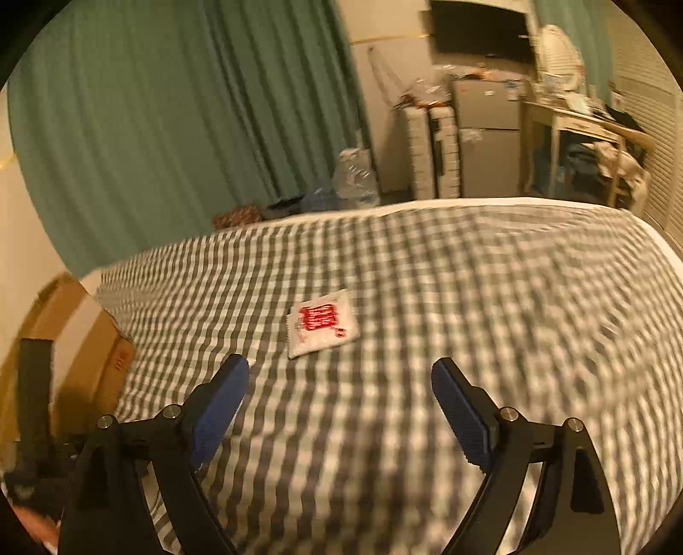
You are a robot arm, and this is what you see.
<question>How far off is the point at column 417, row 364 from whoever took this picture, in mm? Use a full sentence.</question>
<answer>From the viewpoint of this photo, the point at column 417, row 364 is 188 mm away.</answer>
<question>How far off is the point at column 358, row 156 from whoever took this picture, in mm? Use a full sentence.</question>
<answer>From the viewpoint of this photo, the point at column 358, row 156 is 1288 mm away.</answer>
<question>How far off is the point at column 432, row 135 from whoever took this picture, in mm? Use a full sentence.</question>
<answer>From the viewpoint of this photo, the point at column 432, row 135 is 1179 mm away.</answer>
